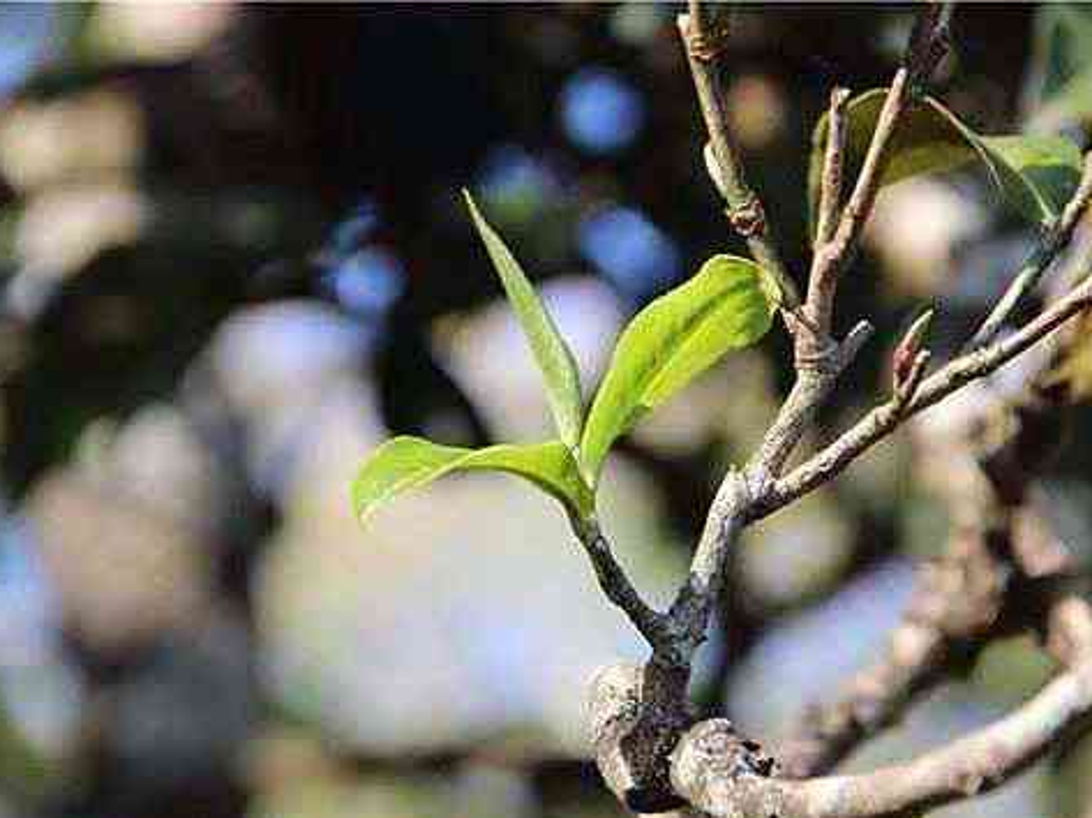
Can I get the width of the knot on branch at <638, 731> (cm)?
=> 1.0 centimeters
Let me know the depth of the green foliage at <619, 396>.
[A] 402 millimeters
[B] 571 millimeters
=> [A] 402 millimeters
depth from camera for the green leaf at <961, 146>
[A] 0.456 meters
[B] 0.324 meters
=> [A] 0.456 meters
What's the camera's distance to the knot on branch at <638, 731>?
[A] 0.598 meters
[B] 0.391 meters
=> [B] 0.391 meters
